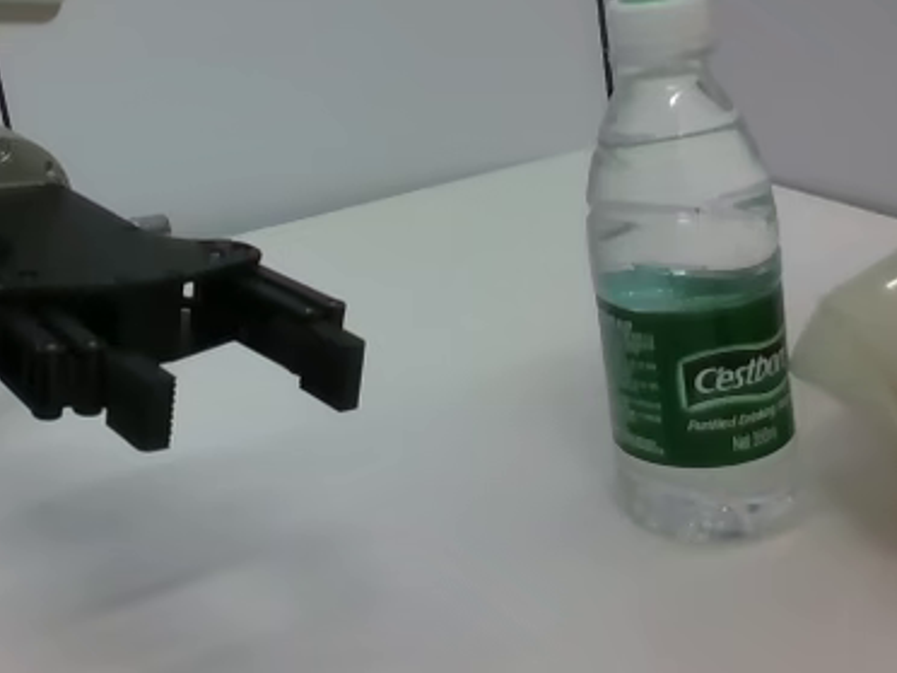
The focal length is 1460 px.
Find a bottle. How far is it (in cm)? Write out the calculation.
Location: (681, 196)
Edges: (593, 272), (779, 258)
Size in the image = sqrt((779 - 593)**2 + (272 - 258)**2) = 187 px
True size ~ 5.7 cm
Depth = focal length * true size / size in the image = 1460 * 5.7 / 187 = 44.5 cm
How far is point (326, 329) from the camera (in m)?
0.409
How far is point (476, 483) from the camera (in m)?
0.548
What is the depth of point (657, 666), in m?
0.420
